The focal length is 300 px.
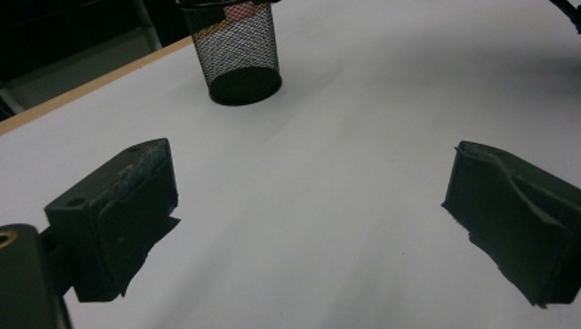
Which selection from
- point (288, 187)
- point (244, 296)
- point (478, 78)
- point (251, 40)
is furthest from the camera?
point (478, 78)

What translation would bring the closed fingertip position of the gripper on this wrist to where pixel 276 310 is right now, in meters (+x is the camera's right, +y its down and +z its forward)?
(-0.017, 0.071, 0.037)

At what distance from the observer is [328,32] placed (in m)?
0.458

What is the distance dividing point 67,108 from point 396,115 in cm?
38.1

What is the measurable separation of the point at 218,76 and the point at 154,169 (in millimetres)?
235

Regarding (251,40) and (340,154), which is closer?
(340,154)

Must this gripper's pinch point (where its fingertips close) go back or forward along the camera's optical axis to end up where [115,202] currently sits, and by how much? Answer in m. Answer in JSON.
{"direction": "back", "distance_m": 0.043}

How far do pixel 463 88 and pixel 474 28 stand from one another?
0.190 m

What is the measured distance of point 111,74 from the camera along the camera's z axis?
0.469 m

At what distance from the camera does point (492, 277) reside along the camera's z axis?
5.82 inches

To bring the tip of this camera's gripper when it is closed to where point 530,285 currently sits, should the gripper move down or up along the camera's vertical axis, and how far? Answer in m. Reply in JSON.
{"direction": "down", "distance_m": 0.024}

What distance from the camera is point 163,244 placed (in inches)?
7.42

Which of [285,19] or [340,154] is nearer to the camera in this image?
[340,154]

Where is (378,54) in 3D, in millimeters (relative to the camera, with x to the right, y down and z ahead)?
(112, -140, 376)

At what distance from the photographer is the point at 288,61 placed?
389 millimetres

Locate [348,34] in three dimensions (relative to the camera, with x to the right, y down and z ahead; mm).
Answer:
(86, -192, 439)

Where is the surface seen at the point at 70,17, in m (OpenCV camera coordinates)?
(-1.093, -0.733, 1.464)

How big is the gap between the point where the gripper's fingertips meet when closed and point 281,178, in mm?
112

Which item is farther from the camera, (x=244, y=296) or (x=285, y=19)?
(x=285, y=19)

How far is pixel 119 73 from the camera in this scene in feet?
1.534

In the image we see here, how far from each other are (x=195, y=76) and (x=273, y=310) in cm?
32.7

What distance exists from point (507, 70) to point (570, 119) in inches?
3.82

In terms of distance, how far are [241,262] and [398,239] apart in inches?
3.59

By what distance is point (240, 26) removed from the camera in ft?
0.872

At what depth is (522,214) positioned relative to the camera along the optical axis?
0.210 ft

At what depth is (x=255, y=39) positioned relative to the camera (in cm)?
28.0

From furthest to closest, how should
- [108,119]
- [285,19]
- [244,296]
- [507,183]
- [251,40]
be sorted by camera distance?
1. [285,19]
2. [108,119]
3. [251,40]
4. [244,296]
5. [507,183]
